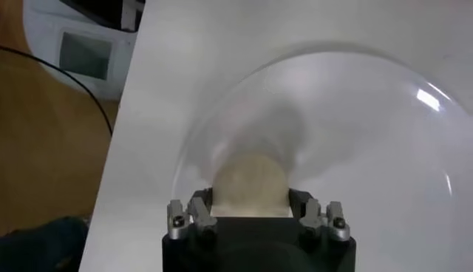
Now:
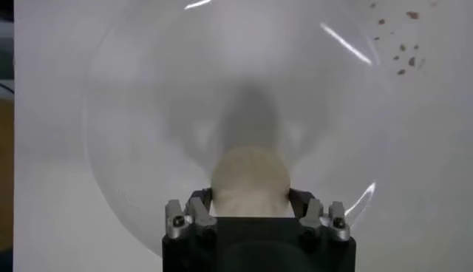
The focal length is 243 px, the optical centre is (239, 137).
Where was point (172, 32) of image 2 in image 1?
[277, 106]
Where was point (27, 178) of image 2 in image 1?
[104, 216]
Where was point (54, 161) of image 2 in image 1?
[132, 206]
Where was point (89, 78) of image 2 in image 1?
[185, 135]
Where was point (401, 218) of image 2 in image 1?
out of view
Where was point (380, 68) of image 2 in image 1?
out of view
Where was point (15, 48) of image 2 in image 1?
[126, 90]
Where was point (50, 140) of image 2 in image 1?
[134, 184]
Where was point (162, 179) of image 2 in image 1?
hidden
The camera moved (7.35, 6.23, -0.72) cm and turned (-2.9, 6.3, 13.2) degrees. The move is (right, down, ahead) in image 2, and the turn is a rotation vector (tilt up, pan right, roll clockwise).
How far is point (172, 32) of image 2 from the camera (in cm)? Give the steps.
Match in image 1: (277, 106)
Lens distortion: small
Corrected for the turn = (277, 106) rotated by (2.9, -6.3, -13.2) degrees = (241, 89)
Shift in x = 241 - 172 = 69 px
Pixels from centre = 241 - 239 = 2 px
Depth = (focal length * move right - pixels from centre * move ahead) / shift = (243 * 7.35 - 2 * (-0.72)) / 69 = (1786.05 - (-1.44)) / 69 = 1787.49 / 69 = 25.9 cm
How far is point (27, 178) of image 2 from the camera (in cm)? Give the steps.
Match in image 1: (104, 216)
Lens distortion: small
Corrected for the turn = (104, 216) rotated by (2.9, -6.3, -13.2) degrees = (92, 240)
Shift in x = 92 - 27 = 65 px
Pixels from centre = 92 - 239 = -147 px
Depth = (focal length * move right - pixels from centre * move ahead) / shift = (243 * 7.35 - (-147) * (-0.72)) / 65 = (1786.05 - 105.84) / 65 = 1680.21 / 65 = 25.8 cm
